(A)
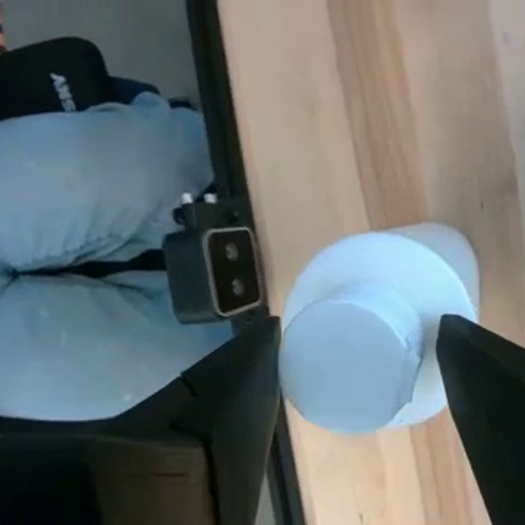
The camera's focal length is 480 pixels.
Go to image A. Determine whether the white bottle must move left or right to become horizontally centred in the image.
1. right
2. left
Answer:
2. left
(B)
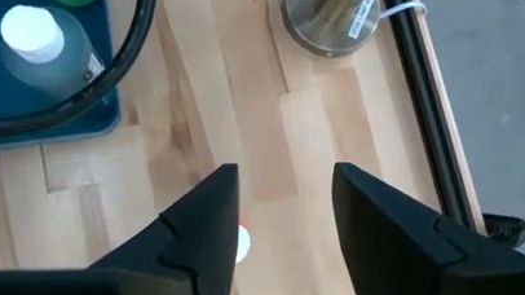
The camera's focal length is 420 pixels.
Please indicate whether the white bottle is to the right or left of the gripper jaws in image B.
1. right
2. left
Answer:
2. left
